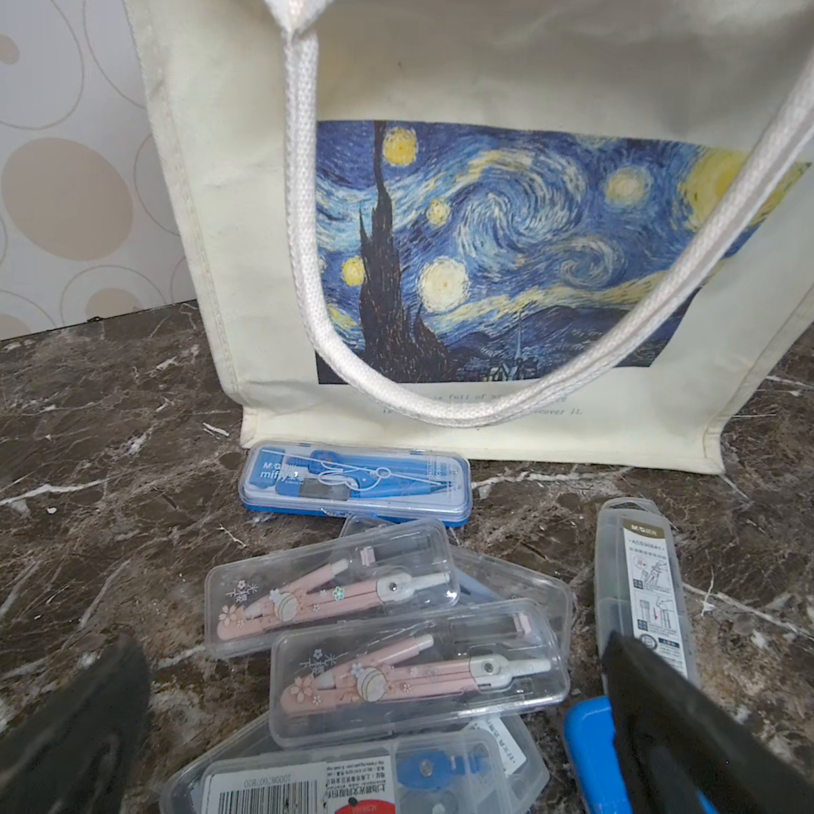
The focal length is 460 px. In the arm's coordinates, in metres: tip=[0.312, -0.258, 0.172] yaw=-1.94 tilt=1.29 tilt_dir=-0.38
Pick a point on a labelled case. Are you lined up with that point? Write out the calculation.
Labelled case: pixel (382, 572)
Going straight down, the gripper lands at: (367, 792)
Gap right in the image ≈ 0.007 m
Gap up in the image ≈ 0.090 m
Image right, in the arm's axes = (cos(yaw), sin(yaw)) = (cos(-1.94), sin(-1.94)) = (-0.361, -0.933)
Image up, in the arm's axes = (-sin(yaw), cos(yaw)) = (0.933, -0.361)
Move = gap right × image right + gap up × image up = 0.007 × (-0.361, -0.933) + 0.090 × (0.933, -0.361) = (0.081, -0.039) m
New position = tip + move = (0.312, -0.258) + (0.081, -0.039) = (0.393, -0.297) m
Length of the move = √(0.081² + (-0.039)²) = 0.090 m
Lined up (within 0.02 m)? 0.090 ≥ 0.02, so no
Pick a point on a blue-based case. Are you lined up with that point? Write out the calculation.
Blue-based case: pixel (300, 479)
Going straight down, the gripper lands at: (367, 792)
Gap right in the image ≈ -0.046 m
Gap up in the image ≈ 0.161 m
Image right, in the arm's axes = (cos(yaw), sin(yaw)) = (cos(-1.94), sin(-1.94)) = (-0.361, -0.933)
Image up, in the arm's axes = (-sin(yaw), cos(yaw)) = (0.933, -0.361)
Move = gap right × image right + gap up × image up = -0.046 × (-0.361, -0.933) + 0.161 × (0.933, -0.361) = (0.167, -0.015) m
New position = tip + move = (0.312, -0.258) + (0.167, -0.015) = (0.479, -0.273) m
Length of the move = √(0.167² + (-0.015)²) = 0.168 m
Lined up (within 0.02 m)? 0.168 ≥ 0.02, so no
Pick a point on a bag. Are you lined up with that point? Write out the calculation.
Bag: pixel (567, 193)
Going straight down, the gripper lands at: (367, 792)
Gap right in the image ≈ 0.097 m
Gap up in the image ≈ 0.199 m
Image right, in the arm's axes = (cos(yaw), sin(yaw)) = (cos(-1.94), sin(-1.94)) = (-0.361, -0.933)
Image up, in the arm's axes = (-sin(yaw), cos(yaw)) = (0.933, -0.361)
Move = gap right × image right + gap up × image up = 0.097 × (-0.361, -0.933) + 0.199 × (0.933, -0.361) = (0.151, -0.162) m
New position = tip + move = (0.312, -0.258) + (0.151, -0.162) = (0.463, -0.420) m
Length of the move = √(0.151² + (-0.162)²) = 0.221 m
Lined up (within 0.02 m)? 0.221 ≥ 0.02, so no
